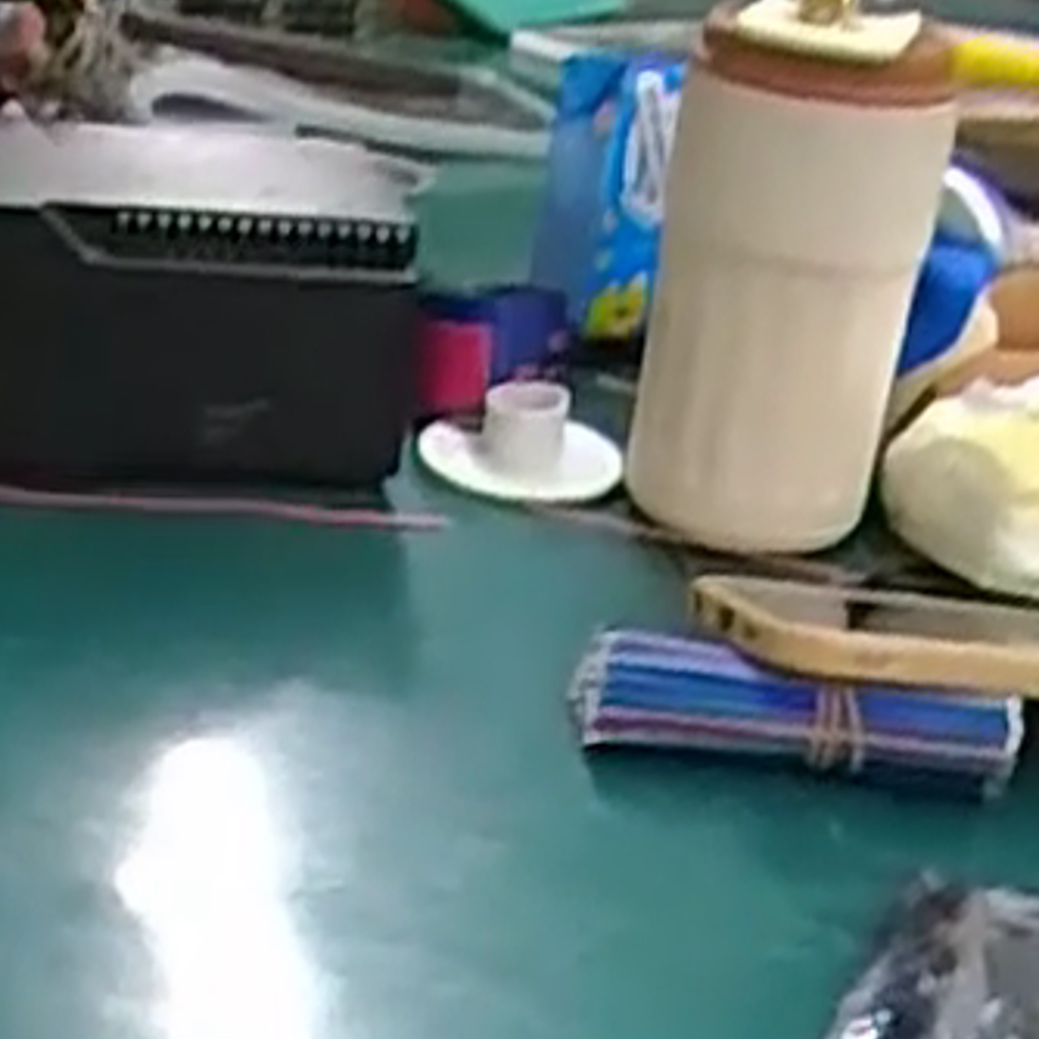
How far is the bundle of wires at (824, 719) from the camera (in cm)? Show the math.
Edges: (571, 682), (1022, 742)
True size ≈ 11.2 cm
Apparent size = √((1022 − 571)² + (742 − 682)²) = 455 px
Focal length ≈ 2220 px
Depth = focal length × true size / apparent size = 2220 × 11.2 / 455 = 54.6 cm
